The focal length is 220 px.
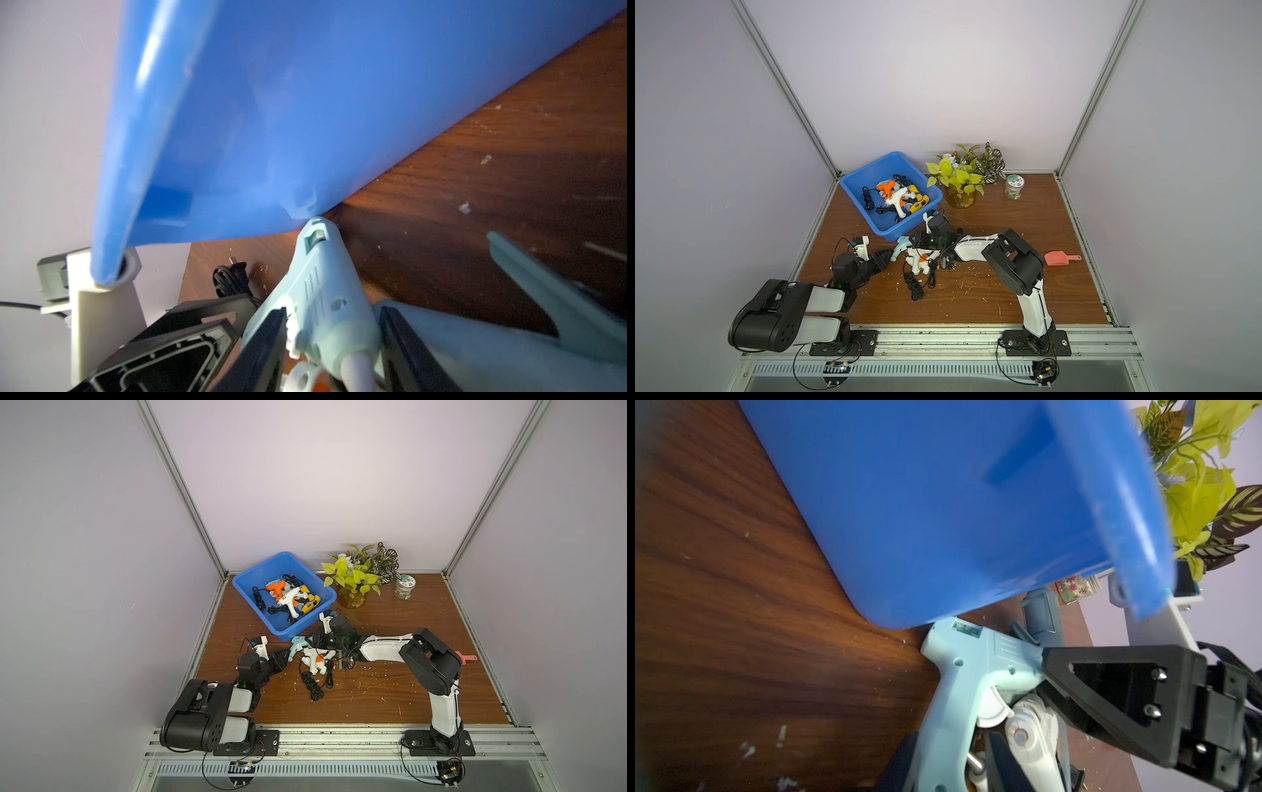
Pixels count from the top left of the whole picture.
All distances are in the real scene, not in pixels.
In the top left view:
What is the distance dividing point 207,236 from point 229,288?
10.7 cm

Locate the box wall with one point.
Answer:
(305, 102)

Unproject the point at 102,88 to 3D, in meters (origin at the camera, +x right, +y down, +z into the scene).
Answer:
(-0.376, -0.172, 0.371)

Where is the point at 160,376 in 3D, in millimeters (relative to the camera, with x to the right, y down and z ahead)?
(-106, 108, 142)

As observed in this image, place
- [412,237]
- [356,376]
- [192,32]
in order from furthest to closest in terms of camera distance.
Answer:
[412,237], [356,376], [192,32]

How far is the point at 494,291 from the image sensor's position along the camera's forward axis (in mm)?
97

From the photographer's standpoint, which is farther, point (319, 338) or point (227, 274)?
point (227, 274)

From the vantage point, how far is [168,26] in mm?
38

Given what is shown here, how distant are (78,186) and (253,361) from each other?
513 mm

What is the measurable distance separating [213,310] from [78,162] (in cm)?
40.5

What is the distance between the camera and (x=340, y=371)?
7.1 centimetres

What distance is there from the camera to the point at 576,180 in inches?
3.32

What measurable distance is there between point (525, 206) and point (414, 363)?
0.258ft

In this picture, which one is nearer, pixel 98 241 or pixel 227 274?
pixel 98 241

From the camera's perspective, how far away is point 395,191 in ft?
0.454

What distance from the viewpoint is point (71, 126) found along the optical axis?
14.08 inches

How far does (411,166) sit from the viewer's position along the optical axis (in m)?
0.134

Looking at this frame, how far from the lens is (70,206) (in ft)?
1.229
